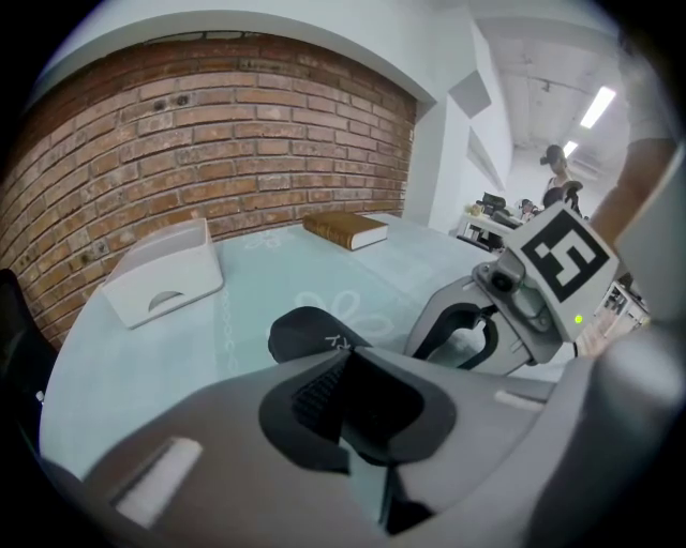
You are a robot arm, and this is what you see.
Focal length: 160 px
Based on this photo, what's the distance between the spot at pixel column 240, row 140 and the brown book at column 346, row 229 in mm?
About 435 mm apart.
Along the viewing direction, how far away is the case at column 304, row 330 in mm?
128 mm, roughly.
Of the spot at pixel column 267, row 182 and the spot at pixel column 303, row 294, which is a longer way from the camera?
That would be the spot at pixel column 267, row 182.
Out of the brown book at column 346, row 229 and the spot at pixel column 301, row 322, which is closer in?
The spot at pixel column 301, row 322 is in front.
